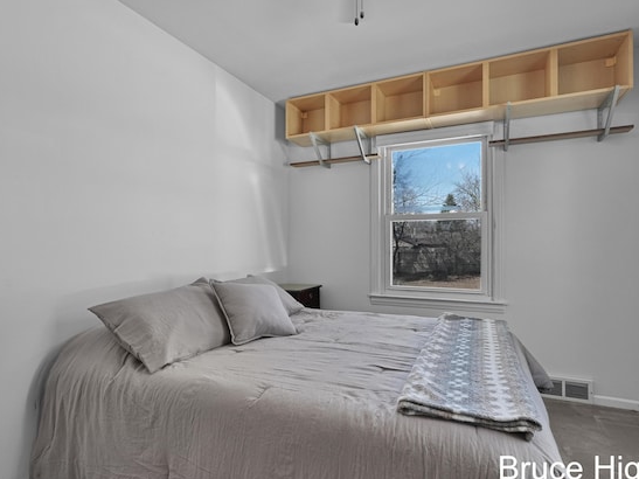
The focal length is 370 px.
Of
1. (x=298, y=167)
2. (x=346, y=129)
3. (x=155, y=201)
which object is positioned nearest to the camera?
(x=155, y=201)

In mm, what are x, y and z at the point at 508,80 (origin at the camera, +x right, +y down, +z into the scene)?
(1520, -1278, 2848)

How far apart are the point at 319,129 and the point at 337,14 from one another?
1471 millimetres

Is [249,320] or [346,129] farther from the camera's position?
[346,129]

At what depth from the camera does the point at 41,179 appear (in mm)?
1832

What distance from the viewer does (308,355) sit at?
1810mm

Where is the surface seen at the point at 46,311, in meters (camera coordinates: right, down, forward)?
(-1.31, 0.35, 1.84)

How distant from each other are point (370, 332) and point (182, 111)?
1967mm

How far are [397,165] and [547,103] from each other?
1.30 metres

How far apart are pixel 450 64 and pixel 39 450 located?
3.44 m

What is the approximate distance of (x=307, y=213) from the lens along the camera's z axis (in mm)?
3762

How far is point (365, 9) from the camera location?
2.18 metres

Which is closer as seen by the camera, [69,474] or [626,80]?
[69,474]

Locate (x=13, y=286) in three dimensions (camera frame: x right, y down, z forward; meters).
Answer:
(-1.37, 0.21, 1.73)

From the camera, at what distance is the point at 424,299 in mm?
3202

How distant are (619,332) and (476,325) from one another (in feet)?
4.26

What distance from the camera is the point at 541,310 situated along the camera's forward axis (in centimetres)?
280

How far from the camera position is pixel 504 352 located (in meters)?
1.70

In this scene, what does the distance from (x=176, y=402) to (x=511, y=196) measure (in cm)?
274

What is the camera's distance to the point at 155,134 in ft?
7.91

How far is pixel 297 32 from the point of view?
95.6 inches

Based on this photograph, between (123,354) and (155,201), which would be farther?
(155,201)

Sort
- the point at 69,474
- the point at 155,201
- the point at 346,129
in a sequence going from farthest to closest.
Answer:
the point at 346,129, the point at 155,201, the point at 69,474
